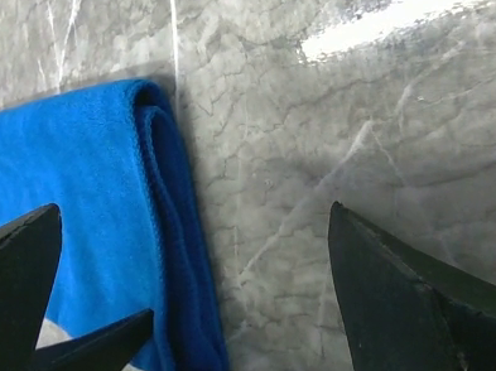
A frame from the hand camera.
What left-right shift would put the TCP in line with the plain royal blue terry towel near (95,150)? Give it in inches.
left: 1.9
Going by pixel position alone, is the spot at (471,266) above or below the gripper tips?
below
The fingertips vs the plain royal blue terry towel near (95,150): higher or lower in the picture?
lower
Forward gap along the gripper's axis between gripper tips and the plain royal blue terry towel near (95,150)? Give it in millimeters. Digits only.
65
